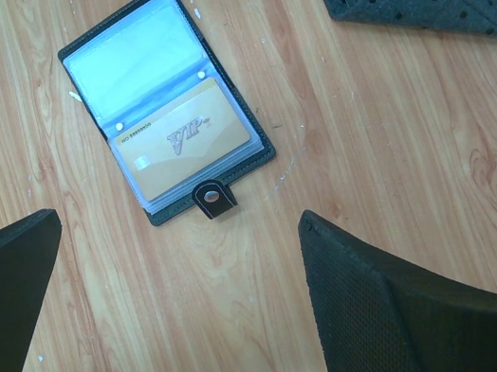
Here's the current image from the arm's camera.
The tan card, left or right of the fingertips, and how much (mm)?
7mm right
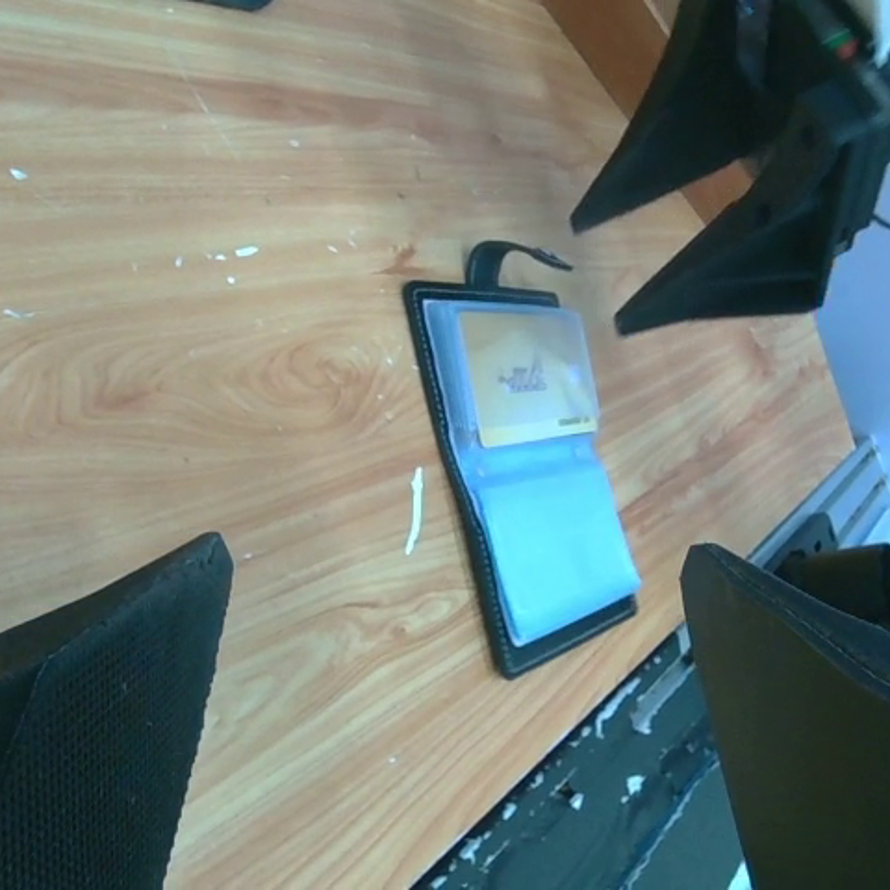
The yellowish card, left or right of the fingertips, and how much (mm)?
27mm right
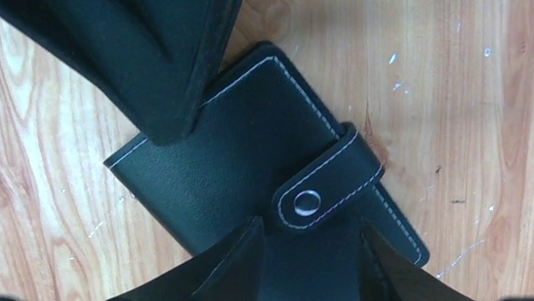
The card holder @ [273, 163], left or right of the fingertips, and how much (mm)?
11mm left
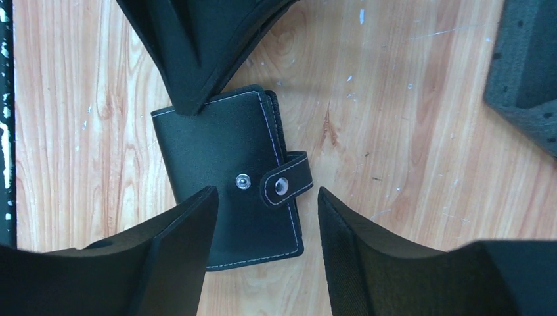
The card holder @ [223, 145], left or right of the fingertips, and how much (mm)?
24mm left
